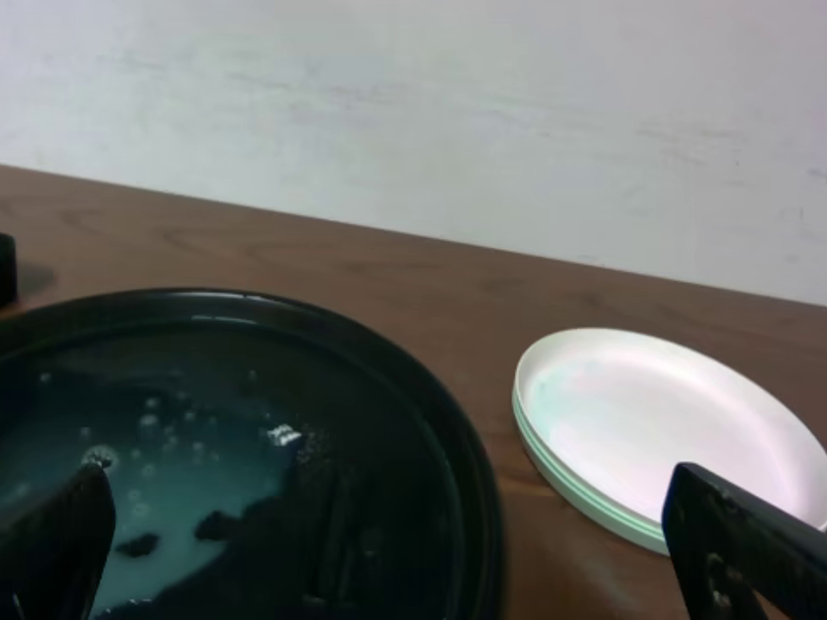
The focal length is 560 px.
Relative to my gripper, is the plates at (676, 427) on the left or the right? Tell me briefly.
Right, no doubt.
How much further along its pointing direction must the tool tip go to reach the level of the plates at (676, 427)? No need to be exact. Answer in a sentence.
I'd say 233 millimetres.
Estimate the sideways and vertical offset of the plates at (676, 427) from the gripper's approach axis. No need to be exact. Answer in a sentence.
Go 196 millimetres right and 155 millimetres down.
